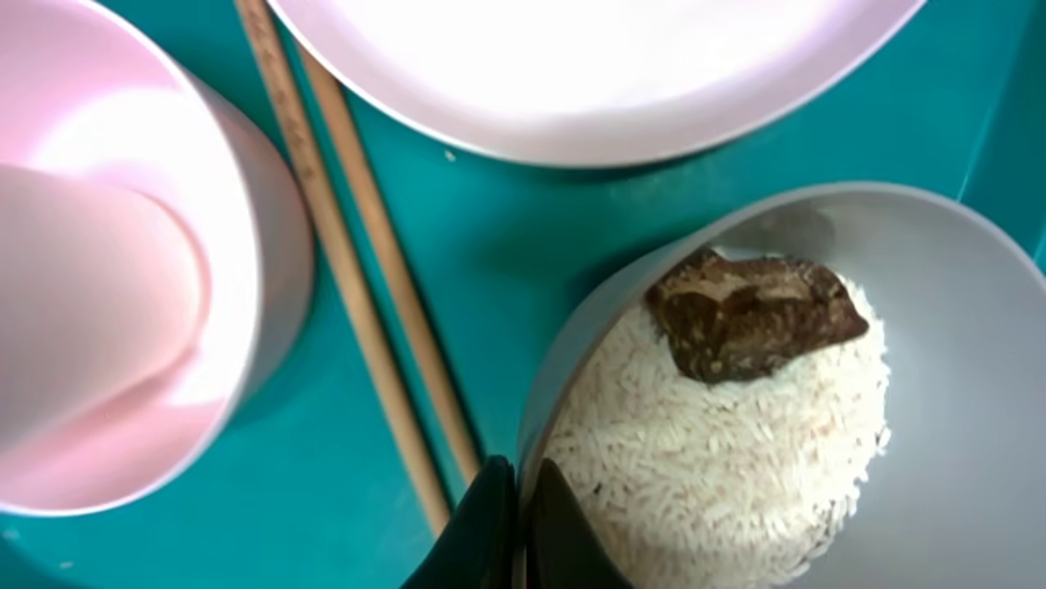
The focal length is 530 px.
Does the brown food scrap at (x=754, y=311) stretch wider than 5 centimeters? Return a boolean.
False
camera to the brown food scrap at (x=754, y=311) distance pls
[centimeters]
10.8 centimeters.
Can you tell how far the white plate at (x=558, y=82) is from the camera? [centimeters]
14.0 centimeters.
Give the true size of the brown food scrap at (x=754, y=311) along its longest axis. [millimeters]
37 millimeters.
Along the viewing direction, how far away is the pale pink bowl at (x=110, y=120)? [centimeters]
14.6 centimeters.
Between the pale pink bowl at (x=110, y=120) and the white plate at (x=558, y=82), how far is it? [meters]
0.124 meters.
